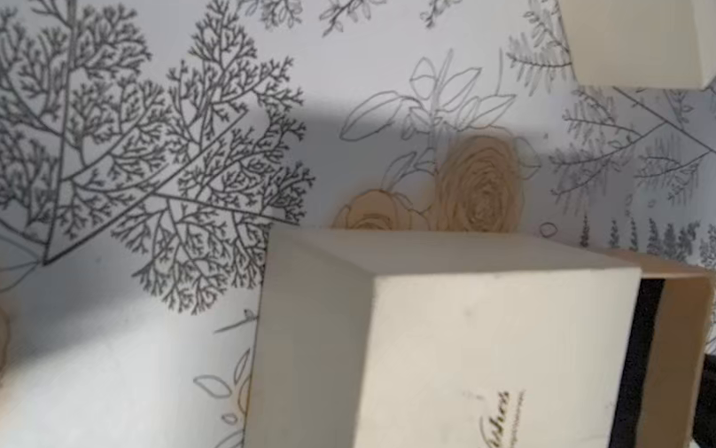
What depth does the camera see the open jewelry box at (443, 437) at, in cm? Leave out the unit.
13.0
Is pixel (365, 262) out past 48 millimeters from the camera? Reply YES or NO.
YES.
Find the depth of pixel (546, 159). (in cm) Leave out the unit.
19.9
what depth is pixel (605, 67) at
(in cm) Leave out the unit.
19.1
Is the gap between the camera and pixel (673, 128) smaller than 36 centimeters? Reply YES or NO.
YES.
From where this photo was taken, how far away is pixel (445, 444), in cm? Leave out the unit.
13.1
